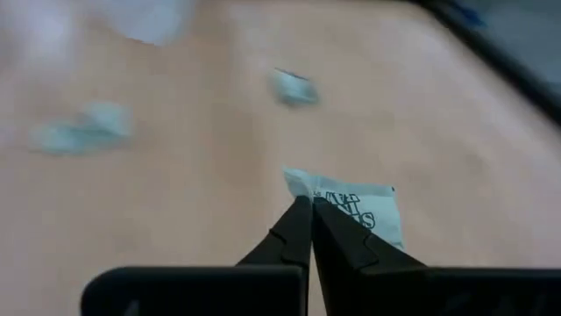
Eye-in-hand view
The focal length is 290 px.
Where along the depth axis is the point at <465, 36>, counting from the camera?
~415 mm.
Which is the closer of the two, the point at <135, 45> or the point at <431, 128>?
The point at <431, 128>.
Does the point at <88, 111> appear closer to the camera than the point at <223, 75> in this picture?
Yes.
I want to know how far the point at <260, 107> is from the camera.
~260 mm.
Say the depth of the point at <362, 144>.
~240 mm.
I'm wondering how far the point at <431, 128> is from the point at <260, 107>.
~160 mm.
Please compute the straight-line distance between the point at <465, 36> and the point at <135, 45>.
~450 mm.
